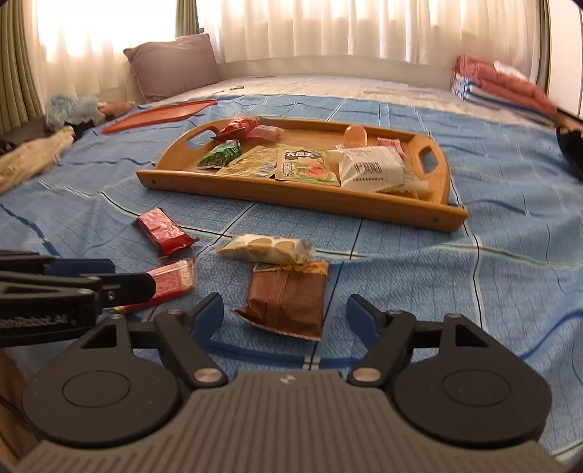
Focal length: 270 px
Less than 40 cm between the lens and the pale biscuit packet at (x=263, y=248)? Yes.
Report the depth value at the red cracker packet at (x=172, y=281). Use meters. 0.177 m.
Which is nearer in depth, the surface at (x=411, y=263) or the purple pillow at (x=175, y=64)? The surface at (x=411, y=263) is nearer the lens.
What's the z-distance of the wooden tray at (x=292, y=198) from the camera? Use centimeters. That's 26.1 cm.
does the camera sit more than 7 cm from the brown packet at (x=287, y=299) Yes.
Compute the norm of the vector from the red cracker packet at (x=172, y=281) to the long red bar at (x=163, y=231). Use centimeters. Close to 5.7 cm.
